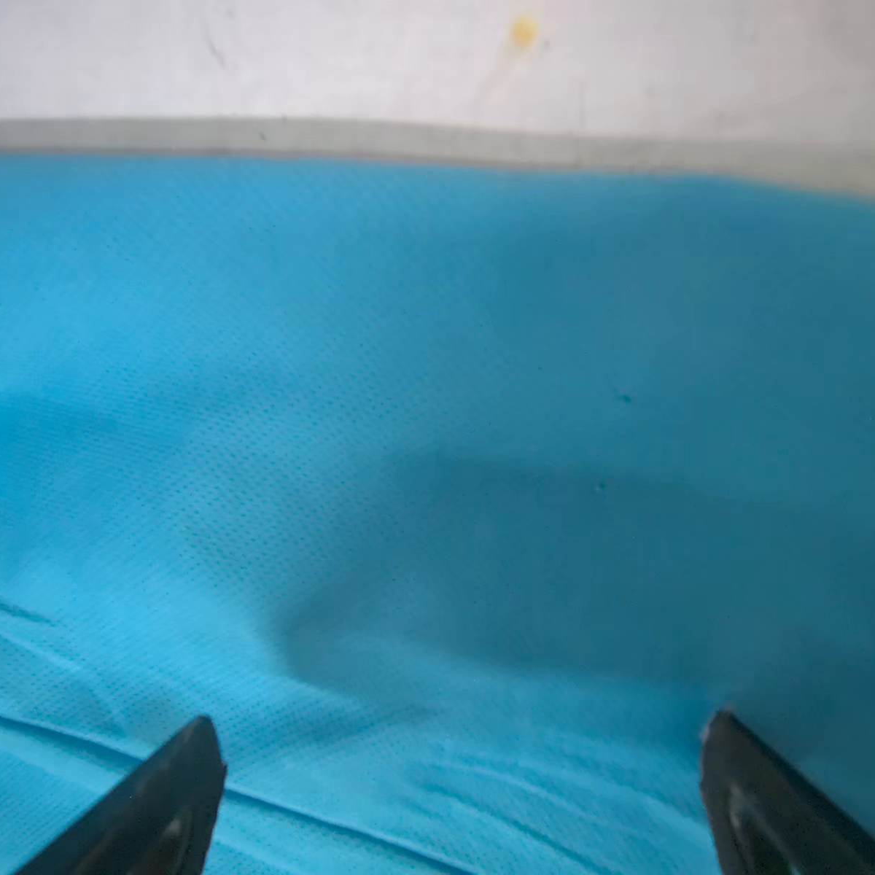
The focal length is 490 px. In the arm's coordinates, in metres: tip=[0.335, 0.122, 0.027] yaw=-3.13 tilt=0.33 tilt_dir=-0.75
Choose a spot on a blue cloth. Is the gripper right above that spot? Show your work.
Blue cloth: at (437, 472)
Spot straight below the gripper: (465, 707)
Gap right in the image ≈ -0.006 m
Gap up in the image ≈ 0.046 m
Image right, in the arm's axes = (cos(yaw), sin(yaw)) = (cos(-3.13), sin(-3.13)) = (-1.000, -0.012)
Image up, in the arm's axes = (-sin(yaw), cos(yaw)) = (0.012, -1.000)
Move = gap right × image right + gap up × image up = -0.006 × (-1.000, -0.012) + 0.046 × (0.012, -1.000) = (0.007, -0.046) m
Goal = tip + move = (0.335, 0.122) + (0.007, -0.046) = (0.342, 0.076) m
Distance to move = √(0.007² + (-0.046)²) = 0.047 m
Lined up (within 0.02 m)? 0.047 ≥ 0.02, so no
